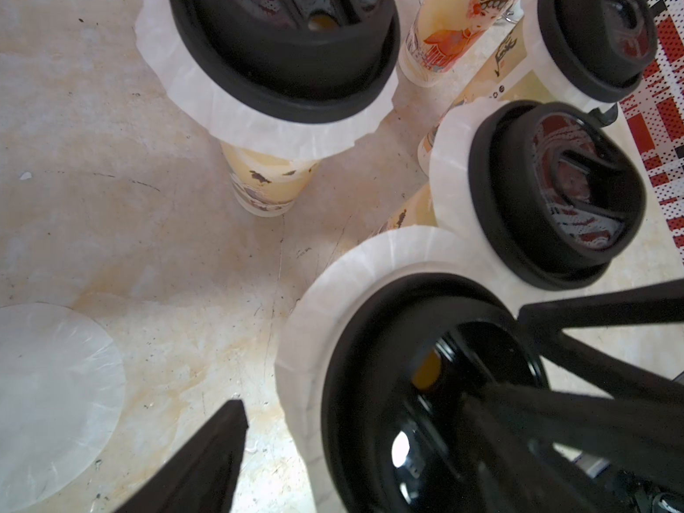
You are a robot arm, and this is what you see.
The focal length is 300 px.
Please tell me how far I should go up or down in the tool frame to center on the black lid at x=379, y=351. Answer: 2.0 cm up
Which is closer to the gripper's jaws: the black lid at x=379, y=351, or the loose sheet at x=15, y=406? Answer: the black lid
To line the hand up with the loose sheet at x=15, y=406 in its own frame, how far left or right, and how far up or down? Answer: 21.8 cm to the left, 8.6 cm down
